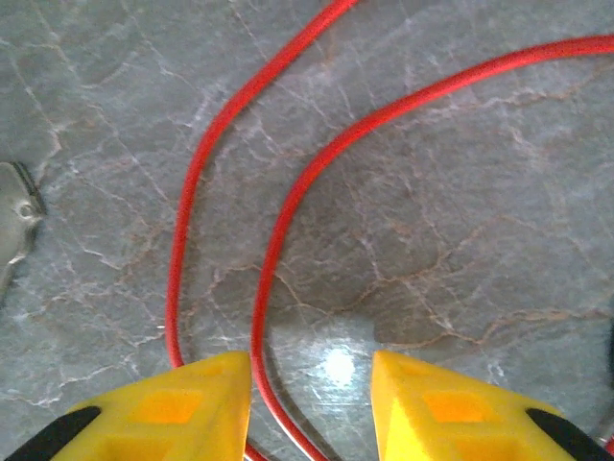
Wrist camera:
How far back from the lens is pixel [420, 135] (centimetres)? 8.9 cm
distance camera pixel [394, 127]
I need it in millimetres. 89 mm
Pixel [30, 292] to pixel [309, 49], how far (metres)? 0.111 m
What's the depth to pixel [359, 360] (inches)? 4.1 in
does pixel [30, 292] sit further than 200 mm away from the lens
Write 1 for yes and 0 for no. 0
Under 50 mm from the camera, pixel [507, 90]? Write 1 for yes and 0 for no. 0
